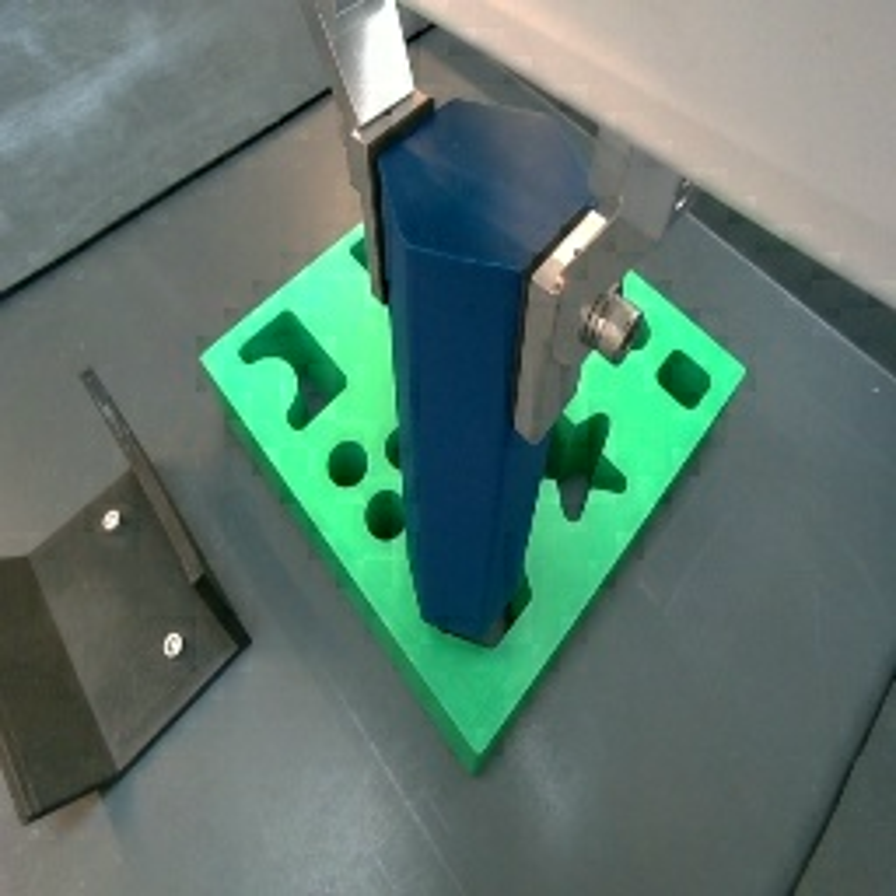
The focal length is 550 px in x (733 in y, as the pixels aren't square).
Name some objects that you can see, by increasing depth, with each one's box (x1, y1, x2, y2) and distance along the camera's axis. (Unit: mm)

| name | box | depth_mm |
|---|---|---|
| black metal bracket | [0, 371, 248, 822] | 298 |
| green shape sorting board | [203, 228, 746, 770] | 366 |

